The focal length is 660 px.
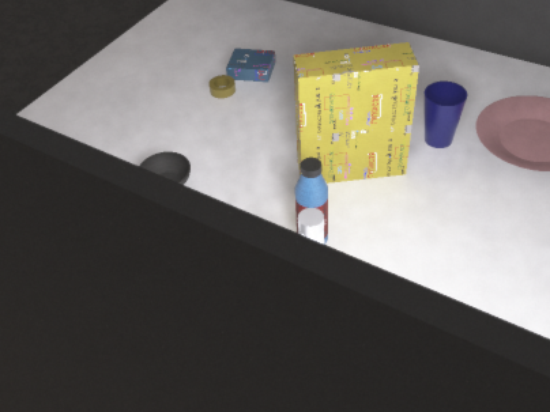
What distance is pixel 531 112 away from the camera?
1.220 metres

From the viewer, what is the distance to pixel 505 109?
4.008 ft

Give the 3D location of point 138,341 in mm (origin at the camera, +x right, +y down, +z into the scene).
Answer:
(-119, 118, 571)

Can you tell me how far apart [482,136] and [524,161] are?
8.2 centimetres

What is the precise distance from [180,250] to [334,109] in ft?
2.122

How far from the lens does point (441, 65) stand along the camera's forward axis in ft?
4.431

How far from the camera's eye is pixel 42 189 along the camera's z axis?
1.543ft

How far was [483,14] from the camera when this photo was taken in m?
1.345

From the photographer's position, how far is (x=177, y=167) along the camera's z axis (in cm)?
116.8

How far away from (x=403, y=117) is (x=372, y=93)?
0.247 feet

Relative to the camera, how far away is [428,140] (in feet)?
3.873

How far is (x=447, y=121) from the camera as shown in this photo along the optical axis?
1.128 meters

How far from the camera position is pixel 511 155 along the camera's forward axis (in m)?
1.146

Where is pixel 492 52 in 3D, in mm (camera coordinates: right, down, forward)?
(449, -319, 1390)

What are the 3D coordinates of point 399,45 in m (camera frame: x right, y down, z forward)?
(0.189, -0.244, 1.016)
